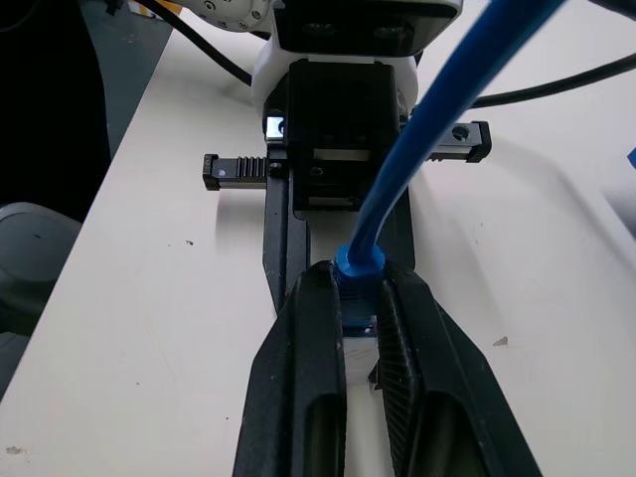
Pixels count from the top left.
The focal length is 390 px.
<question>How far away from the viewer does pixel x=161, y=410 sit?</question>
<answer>12.9 cm</answer>
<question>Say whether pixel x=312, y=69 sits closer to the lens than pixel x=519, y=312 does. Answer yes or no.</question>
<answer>yes</answer>
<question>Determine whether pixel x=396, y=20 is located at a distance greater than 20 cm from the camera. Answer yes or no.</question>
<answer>no</answer>
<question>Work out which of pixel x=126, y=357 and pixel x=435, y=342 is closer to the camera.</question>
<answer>pixel x=435, y=342</answer>
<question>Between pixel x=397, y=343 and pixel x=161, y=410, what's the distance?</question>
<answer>9.6 cm</answer>
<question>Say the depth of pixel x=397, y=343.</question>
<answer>7.0 cm</answer>
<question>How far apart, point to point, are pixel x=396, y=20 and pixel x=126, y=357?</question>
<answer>13.6 cm</answer>
